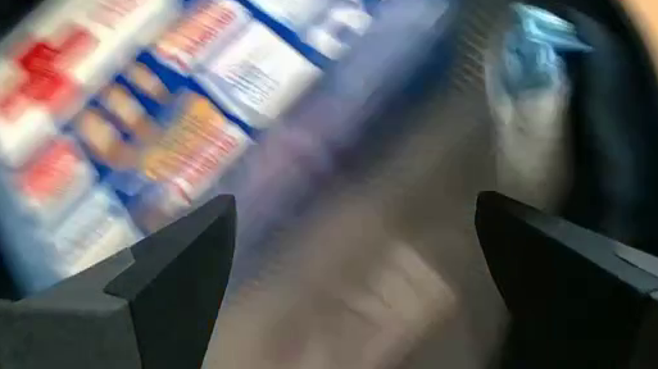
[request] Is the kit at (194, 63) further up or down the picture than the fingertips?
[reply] In the picture, the kit at (194, 63) appears further up.
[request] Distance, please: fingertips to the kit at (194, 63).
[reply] Around 0.07 m to the kit at (194, 63).
